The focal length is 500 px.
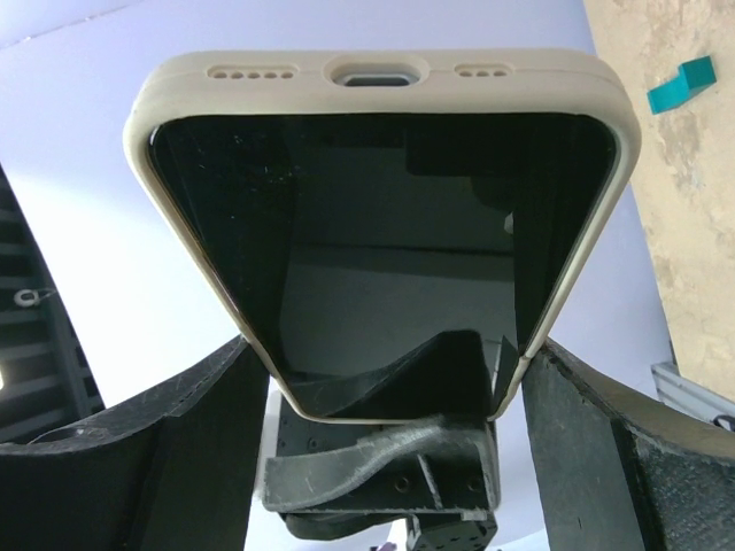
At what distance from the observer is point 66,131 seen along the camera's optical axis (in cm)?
81.9

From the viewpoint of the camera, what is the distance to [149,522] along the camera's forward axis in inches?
2.95

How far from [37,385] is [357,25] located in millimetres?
2594

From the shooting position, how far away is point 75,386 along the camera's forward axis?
273.6cm

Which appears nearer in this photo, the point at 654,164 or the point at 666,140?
the point at 666,140

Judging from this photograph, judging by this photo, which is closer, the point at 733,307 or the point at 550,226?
the point at 550,226

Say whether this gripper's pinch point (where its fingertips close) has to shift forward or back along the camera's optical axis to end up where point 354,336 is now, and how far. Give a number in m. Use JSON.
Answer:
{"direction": "back", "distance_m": 0.023}

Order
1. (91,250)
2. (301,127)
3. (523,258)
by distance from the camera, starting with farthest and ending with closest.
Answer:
1. (91,250)
2. (523,258)
3. (301,127)

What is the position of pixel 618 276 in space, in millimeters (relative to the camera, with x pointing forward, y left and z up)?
(710, -371, -1)

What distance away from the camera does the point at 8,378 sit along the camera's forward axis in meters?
2.461

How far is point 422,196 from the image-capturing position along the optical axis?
8.5cm

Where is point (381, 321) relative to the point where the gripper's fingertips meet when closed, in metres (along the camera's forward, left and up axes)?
(-0.029, 0.005, 0.017)

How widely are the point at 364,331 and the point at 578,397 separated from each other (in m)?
0.051

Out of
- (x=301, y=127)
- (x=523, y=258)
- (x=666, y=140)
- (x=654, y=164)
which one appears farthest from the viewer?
(x=654, y=164)

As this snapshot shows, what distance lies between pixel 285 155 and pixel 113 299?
87.4 centimetres

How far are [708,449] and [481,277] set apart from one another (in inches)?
1.94

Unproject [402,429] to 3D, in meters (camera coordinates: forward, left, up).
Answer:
(0.170, -0.012, -0.053)

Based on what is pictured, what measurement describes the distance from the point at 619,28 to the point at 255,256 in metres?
0.629

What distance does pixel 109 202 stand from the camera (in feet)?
2.713

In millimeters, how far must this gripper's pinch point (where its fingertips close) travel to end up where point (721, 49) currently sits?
442

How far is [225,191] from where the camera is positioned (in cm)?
8.4

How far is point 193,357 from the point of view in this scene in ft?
2.779

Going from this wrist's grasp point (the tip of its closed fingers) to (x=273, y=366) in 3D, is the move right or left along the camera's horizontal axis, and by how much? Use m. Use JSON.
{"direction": "left", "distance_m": 0.034}

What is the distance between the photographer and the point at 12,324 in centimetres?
258.6

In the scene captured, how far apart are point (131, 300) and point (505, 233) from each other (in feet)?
2.829

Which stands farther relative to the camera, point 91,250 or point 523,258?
point 91,250

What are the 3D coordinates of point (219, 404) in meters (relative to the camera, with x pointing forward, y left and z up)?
(0.106, 0.031, -0.027)
